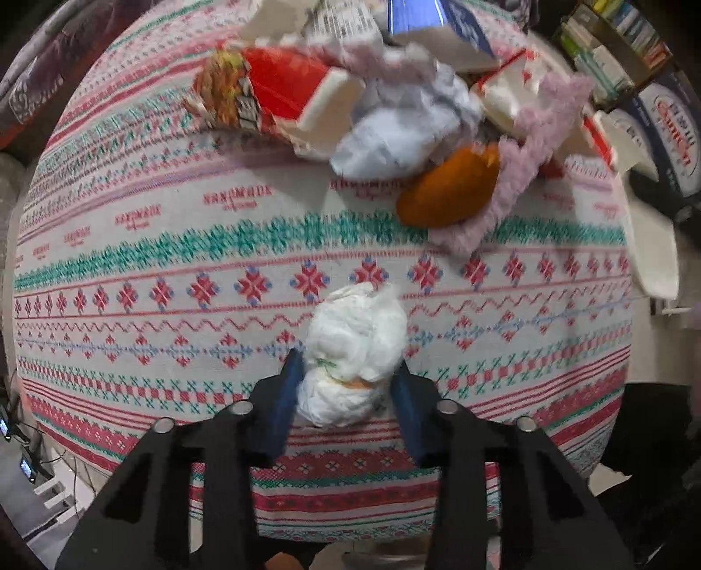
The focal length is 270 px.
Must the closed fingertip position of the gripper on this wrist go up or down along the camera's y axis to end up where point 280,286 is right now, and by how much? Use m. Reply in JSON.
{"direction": "up", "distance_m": 0.037}

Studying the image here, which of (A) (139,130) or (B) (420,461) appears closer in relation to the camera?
(B) (420,461)

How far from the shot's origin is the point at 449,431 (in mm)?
68

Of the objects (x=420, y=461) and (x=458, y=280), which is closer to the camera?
(x=420, y=461)

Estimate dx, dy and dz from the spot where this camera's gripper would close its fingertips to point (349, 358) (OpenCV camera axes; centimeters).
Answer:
(0.2, -1.1, -3.6)

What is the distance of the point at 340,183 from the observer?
0.125 meters

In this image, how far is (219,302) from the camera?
4.61 inches

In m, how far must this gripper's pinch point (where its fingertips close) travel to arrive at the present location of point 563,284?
0.145

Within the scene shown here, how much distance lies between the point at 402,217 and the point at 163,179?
13.3 centimetres

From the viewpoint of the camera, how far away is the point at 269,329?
118mm

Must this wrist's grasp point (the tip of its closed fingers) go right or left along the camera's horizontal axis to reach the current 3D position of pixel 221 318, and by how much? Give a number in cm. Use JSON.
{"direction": "left", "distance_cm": 5.7}

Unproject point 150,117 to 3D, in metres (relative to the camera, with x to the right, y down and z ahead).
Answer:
(-0.131, -0.116, 0.117)

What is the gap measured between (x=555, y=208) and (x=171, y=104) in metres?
0.266

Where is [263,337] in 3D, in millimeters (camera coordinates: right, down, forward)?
(-37, 22, 118)

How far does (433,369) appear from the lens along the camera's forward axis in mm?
124

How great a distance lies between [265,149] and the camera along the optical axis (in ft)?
0.405

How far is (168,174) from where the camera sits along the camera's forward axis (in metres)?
0.117

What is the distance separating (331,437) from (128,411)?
0.123m

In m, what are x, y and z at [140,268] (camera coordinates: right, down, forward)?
(-0.110, -0.012, 0.114)

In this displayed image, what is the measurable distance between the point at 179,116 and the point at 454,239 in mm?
178

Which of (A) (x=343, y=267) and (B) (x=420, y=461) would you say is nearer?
(B) (x=420, y=461)

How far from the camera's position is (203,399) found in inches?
4.48

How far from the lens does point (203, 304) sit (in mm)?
116

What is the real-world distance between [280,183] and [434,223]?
0.077 m

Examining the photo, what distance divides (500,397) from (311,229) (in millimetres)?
136
